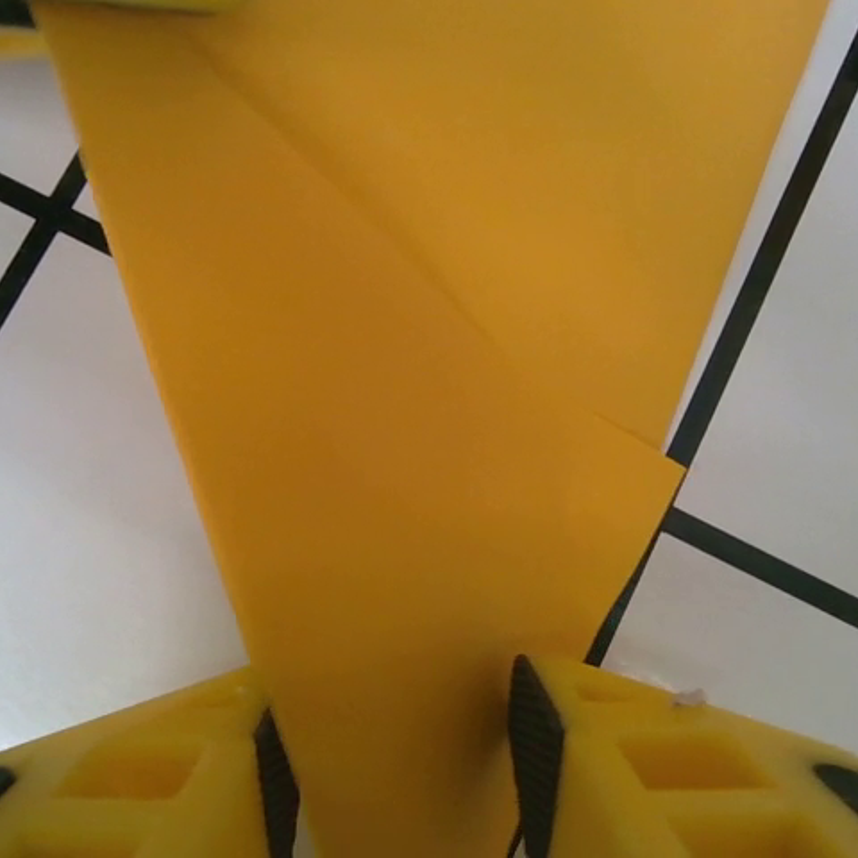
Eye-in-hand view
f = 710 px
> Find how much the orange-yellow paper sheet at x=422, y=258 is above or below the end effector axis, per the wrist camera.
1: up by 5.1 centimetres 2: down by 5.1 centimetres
1
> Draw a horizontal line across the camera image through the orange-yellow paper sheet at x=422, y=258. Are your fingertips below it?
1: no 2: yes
2
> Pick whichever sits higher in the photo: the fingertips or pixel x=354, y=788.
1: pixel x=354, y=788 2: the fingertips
2
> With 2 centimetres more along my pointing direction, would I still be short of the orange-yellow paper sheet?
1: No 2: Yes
2
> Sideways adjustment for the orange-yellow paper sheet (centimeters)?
right by 0.2 centimetres
